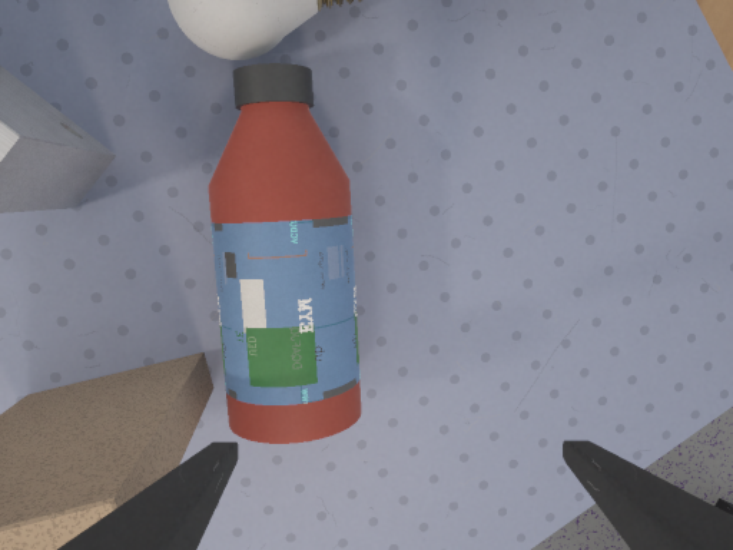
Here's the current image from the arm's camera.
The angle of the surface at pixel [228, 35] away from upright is 36°.
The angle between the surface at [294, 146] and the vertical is 57°.
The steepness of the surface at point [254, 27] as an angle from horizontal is 52°.
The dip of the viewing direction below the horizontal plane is 80°.
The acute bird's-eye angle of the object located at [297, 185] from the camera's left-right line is 87°.
